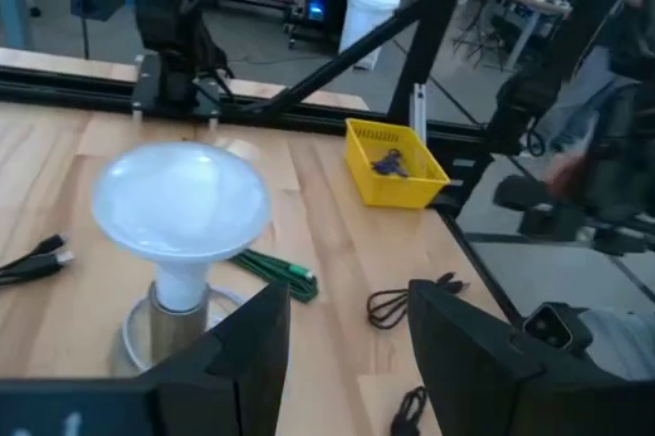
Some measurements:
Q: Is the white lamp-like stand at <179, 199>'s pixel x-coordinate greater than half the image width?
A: no
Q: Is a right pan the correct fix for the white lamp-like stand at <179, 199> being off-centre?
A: no
